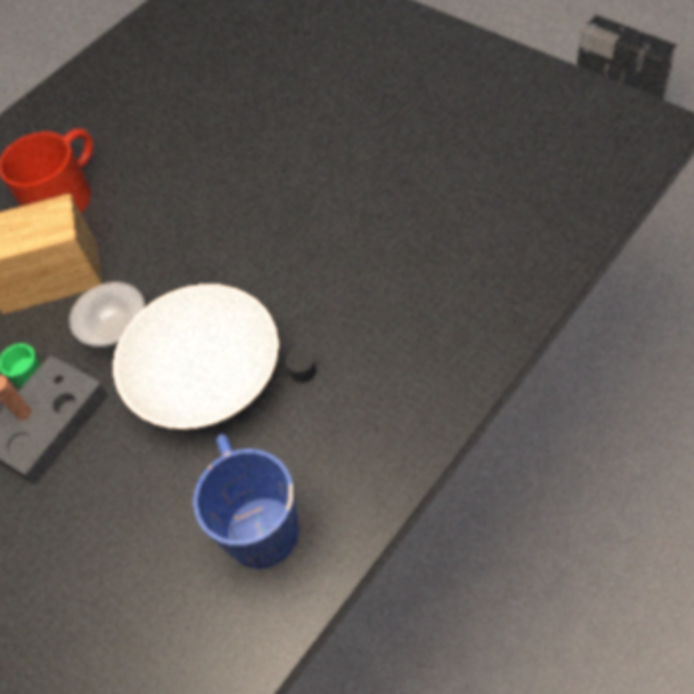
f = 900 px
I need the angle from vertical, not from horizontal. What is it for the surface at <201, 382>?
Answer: 90°
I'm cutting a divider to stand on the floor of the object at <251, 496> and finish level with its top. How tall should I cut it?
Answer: 0.09 m
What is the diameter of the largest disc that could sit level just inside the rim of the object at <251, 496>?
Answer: 0.08 m
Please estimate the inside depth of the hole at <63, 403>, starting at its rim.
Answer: 0.02 m
